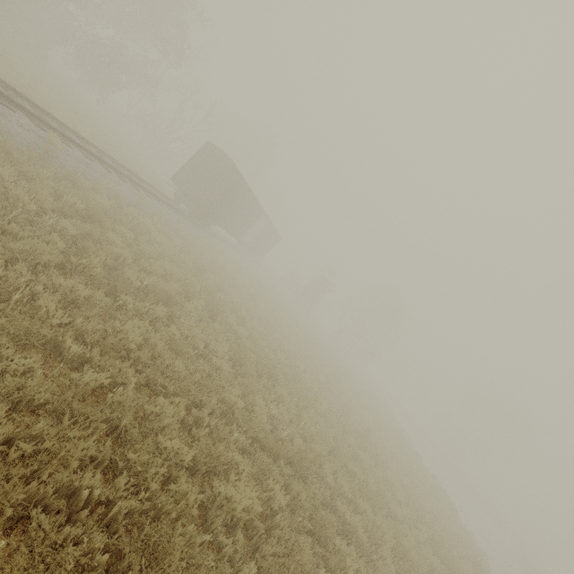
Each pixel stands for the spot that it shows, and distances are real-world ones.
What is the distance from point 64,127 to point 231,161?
914 cm

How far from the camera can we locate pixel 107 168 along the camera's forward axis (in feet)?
41.4

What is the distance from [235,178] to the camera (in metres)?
18.9

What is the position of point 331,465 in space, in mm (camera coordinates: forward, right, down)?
(7621, 1179, 4727)

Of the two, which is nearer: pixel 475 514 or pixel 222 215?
pixel 222 215

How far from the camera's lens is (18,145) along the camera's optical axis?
26.7ft

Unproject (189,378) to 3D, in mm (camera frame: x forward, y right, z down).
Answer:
(6117, -2074, 1959)

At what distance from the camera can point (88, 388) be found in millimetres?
4090

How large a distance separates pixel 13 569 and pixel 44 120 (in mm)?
12535

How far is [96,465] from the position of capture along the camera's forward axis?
3.65 meters

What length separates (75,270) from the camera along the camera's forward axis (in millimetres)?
6117

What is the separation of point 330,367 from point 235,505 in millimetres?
20202

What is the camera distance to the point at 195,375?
5703mm

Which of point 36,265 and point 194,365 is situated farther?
point 194,365

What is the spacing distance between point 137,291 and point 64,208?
3120mm

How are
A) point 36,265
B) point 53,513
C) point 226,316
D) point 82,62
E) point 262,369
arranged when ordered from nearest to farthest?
point 53,513, point 36,265, point 262,369, point 226,316, point 82,62

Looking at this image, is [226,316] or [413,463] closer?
[226,316]

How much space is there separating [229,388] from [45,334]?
3983 millimetres

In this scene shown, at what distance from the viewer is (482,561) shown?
1370 centimetres

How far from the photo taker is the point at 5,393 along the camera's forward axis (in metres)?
3.04

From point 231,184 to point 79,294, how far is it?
1539 cm

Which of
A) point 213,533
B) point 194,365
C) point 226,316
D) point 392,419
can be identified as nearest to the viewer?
point 213,533

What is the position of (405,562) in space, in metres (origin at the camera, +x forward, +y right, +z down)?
(7.77, 3.22, 7.47)
